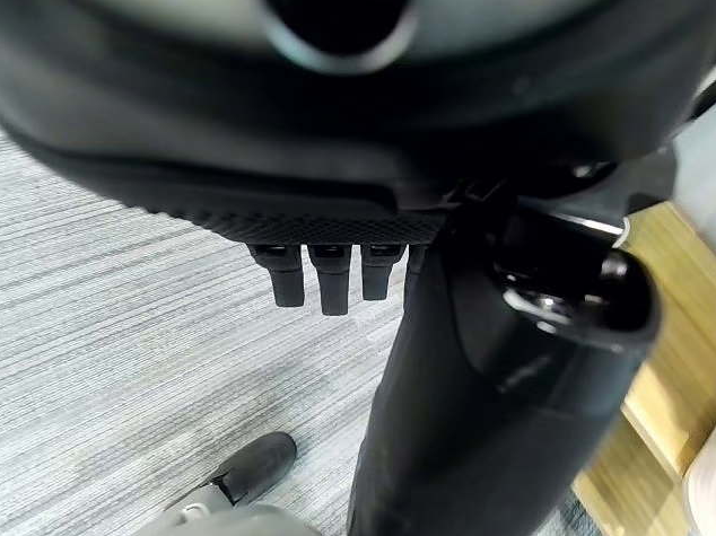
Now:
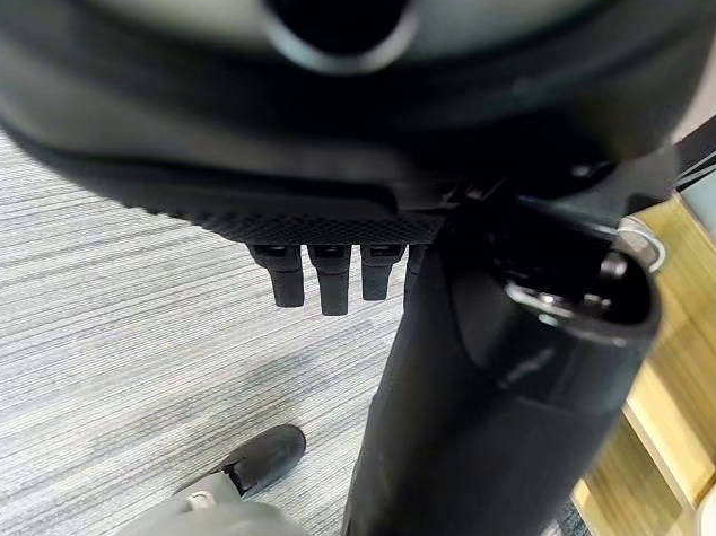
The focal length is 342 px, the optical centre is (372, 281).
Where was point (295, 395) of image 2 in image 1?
[282, 401]
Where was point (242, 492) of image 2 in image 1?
[233, 503]
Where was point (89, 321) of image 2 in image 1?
[65, 345]
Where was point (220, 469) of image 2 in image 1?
[209, 482]
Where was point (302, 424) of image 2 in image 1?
[291, 430]
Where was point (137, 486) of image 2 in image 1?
[126, 507]
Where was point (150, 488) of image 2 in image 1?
[140, 507]
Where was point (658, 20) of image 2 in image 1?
on the gripper
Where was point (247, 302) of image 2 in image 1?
[226, 313]
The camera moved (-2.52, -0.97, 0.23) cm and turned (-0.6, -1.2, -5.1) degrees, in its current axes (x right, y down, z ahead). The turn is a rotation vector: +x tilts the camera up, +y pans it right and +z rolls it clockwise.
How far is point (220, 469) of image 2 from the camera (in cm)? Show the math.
Same point in image 1: (209, 482)
Lens distortion: small
Without the rotation = (209, 482) rotated by (0.6, 1.2, 5.1) degrees = (202, 461)
Parallax in x = 202 − 220 = -18 px
Pixels from centre = 202 − 372 = -170 px
Depth = (focal length × move right − pixels from centre × move ahead) / parallax = (342 × (-2.52) − (-170) × 0.23) / (-18) = (-861.84 − (-39.1)) / (-18) = -822.74 / (-18) = 45.7 cm
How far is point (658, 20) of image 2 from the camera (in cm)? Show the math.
Same point in image 1: it moves with the camera, so can't triangulate
Depth ≈ 4.0 cm
